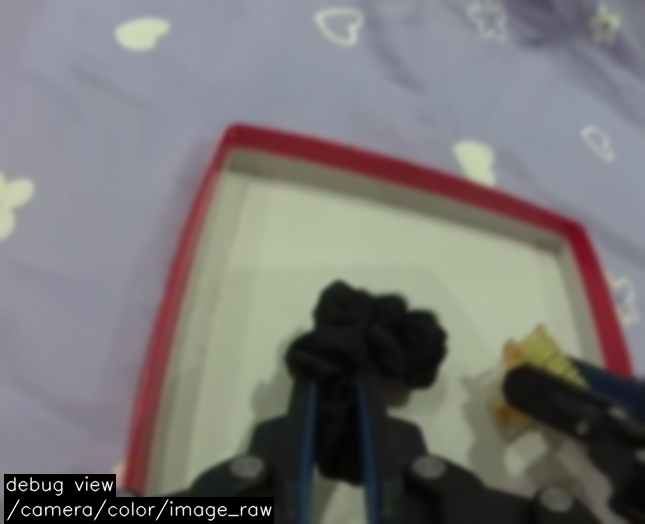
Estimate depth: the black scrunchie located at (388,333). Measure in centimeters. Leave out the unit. 13.6
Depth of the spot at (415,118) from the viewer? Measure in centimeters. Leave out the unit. 26.3
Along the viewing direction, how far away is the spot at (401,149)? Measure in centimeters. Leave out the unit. 24.7
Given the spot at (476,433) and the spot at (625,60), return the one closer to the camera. spot at (476,433)
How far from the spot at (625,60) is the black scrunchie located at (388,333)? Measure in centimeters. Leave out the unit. 42.2
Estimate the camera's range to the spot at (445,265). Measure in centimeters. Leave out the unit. 20.4
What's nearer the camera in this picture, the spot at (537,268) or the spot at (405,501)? spot at (405,501)
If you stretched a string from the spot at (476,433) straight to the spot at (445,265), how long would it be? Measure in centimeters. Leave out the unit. 8.5
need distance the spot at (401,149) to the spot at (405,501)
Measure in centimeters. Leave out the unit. 21.4
